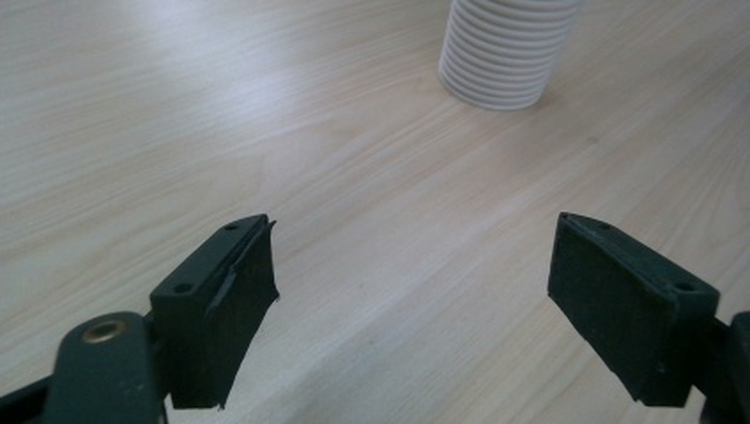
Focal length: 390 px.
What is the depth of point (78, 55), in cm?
25.4
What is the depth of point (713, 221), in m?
0.202
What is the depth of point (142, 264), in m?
0.165
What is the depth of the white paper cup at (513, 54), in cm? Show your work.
True size ≈ 6.8 cm
Edges: (443, 54), (558, 54)
Size in the image = 558 - 443 = 115 px
Depth = focal length × true size / size in the image = 390 × 6.8 / 115 = 23.1 cm
